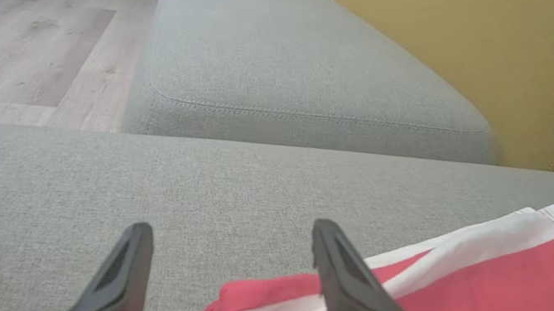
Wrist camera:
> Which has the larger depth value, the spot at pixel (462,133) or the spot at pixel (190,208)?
The spot at pixel (462,133)
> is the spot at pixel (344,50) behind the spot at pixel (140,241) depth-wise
Yes
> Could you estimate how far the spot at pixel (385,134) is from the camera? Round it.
0.59 meters
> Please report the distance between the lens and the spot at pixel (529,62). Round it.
0.68 meters
